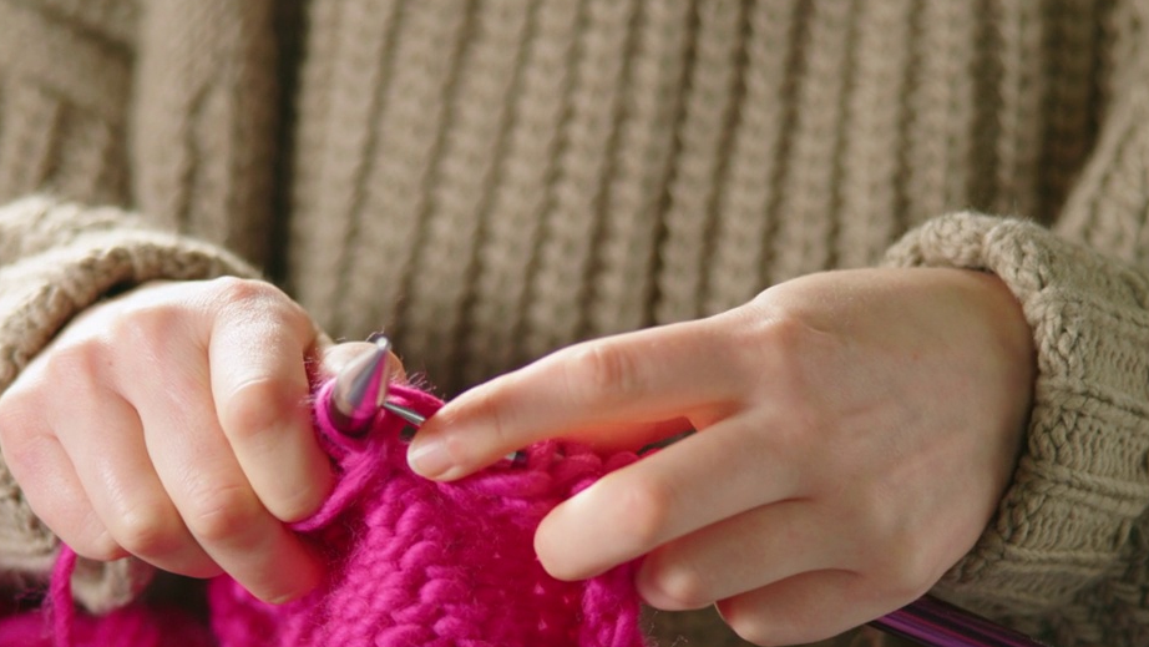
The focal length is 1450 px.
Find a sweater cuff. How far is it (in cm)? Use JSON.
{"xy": [1064, 412], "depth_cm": 37.5}
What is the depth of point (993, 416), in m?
0.372
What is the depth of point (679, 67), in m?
0.492
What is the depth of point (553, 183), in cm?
49.8
